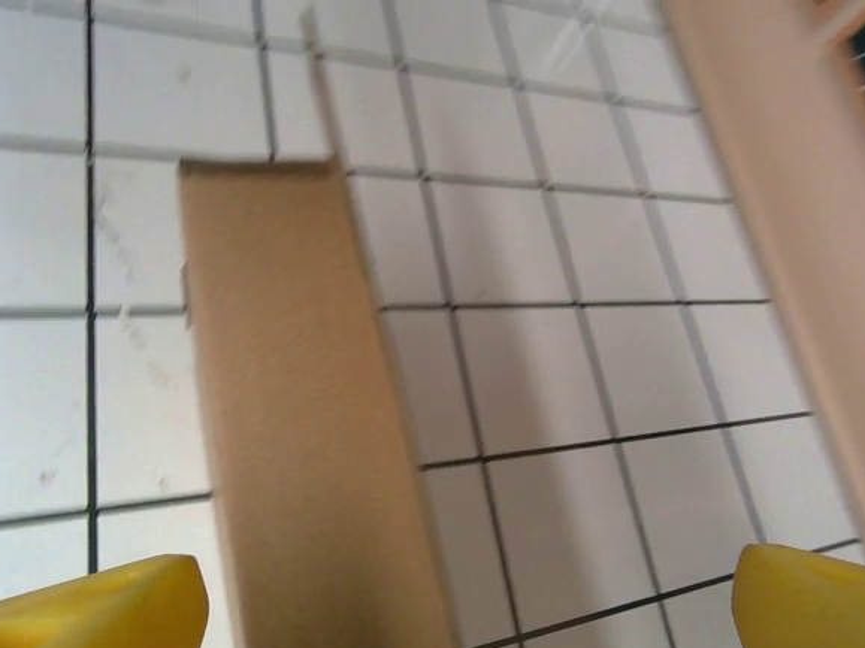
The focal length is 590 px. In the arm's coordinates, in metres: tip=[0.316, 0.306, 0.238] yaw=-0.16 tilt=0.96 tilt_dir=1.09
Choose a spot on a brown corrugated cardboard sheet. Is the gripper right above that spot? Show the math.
Brown corrugated cardboard sheet: pixel (336, 589)
Where the gripper would land: (360, 601)
Offset right in the picture ~ -0.006 m
Offset up in the picture ~ 0.003 m
Picture right, in the arm's axes = (cos(yaw), sin(yaw)) = (cos(-0.16), sin(-0.16)) = (0.987, -0.159)
Picture up, in the arm's axes = (-sin(yaw), cos(yaw)) = (0.159, 0.987)
Move = offset right * picture right + offset up * picture up = -0.006 * (0.987, -0.159) + 0.003 * (0.159, 0.987) = (-0.005, 0.004) m
Goal = tip + move = (0.316, 0.306) + (-0.005, 0.004) = (0.311, 0.310) m
Length of the move = sqrt((-0.005)**2 + 0.004**2) = 0.006 m
Lined up (within 0.02 m)? 0.006 < 0.02, so yes
